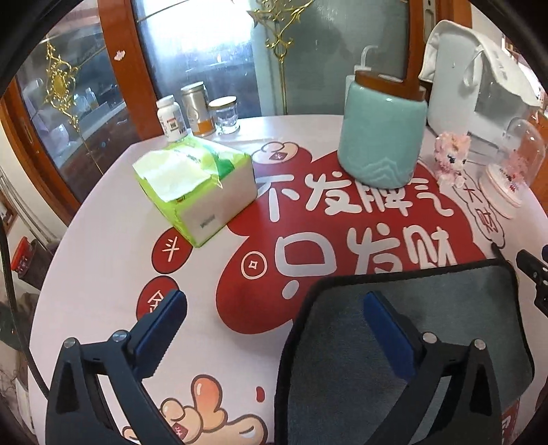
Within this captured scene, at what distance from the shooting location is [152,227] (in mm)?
246

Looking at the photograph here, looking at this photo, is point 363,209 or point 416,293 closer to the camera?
point 416,293

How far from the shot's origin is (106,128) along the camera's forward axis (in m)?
0.93

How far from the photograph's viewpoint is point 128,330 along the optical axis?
16.3cm

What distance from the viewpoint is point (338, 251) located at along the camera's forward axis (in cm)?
19.9

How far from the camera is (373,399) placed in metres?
0.11

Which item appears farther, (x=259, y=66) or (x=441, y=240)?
(x=259, y=66)

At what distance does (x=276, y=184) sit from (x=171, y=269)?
0.16 m

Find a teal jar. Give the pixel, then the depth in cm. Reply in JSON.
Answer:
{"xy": [380, 137], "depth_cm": 19.2}

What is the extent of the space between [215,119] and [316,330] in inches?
15.70

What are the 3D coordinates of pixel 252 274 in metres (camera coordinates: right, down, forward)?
(-0.018, 0.040, 0.194)

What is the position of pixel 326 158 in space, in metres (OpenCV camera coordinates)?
(0.081, -0.110, 0.296)

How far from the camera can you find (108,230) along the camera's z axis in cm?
25.4

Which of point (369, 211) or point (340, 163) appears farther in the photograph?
point (340, 163)

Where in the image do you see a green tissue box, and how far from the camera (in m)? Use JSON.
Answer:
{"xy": [195, 191], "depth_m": 0.182}

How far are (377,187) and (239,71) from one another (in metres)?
0.39

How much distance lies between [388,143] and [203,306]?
9.92 inches

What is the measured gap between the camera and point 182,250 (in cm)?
21.9

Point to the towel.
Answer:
(456, 319)

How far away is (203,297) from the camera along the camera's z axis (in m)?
0.18
